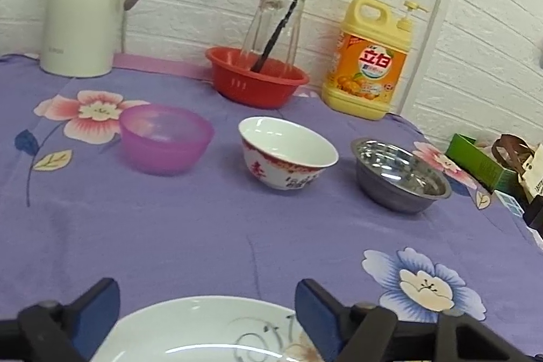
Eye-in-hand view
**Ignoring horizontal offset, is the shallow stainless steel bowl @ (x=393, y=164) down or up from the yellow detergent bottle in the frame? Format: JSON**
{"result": "down"}

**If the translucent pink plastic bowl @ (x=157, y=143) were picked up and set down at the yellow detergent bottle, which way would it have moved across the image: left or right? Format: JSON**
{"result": "right"}

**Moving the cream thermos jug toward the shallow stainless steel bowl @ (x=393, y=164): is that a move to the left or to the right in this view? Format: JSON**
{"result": "right"}

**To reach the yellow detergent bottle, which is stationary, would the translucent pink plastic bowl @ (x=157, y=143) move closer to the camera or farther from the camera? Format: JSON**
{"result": "farther"}

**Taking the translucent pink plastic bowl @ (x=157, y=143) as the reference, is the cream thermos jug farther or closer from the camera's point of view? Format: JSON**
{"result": "farther"}

